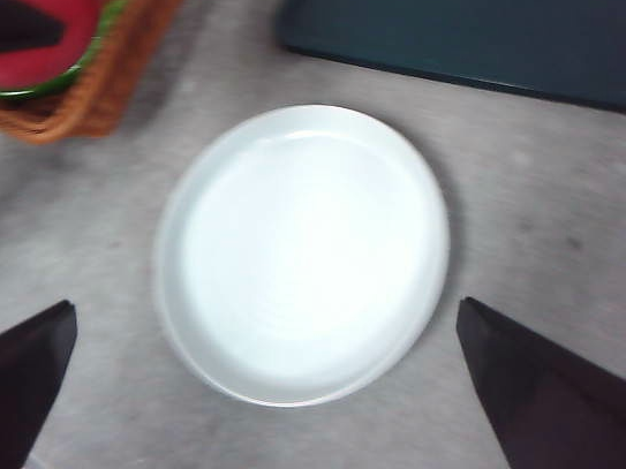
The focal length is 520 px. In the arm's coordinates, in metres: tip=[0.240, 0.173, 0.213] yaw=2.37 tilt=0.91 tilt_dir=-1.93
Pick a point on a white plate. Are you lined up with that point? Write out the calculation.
White plate: pixel (301, 250)
Going straight down, the gripper lands at: (426, 384)
Offset right in the image: about -0.065 m
Offset up in the image: about 0.078 m
Image right, in the arm's axes = (cos(yaw), sin(yaw)) = (cos(2.37), sin(2.37)) = (-0.717, 0.697)
Image up, in the arm's axes = (-sin(yaw), cos(yaw)) = (-0.697, -0.717)
Move = offset right * image right + offset up * image up = -0.065 * (-0.717, 0.697) + 0.078 * (-0.697, -0.717) = (-0.008, -0.101) m
New position = tip + move = (0.240, 0.173) + (-0.008, -0.101) = (0.232, 0.072) m
Length of the move = sqrt((-0.008)^2 + (-0.101)^2) = 0.101 m
Lined up (within 0.02 m)? 0.101 >= 0.02, so no
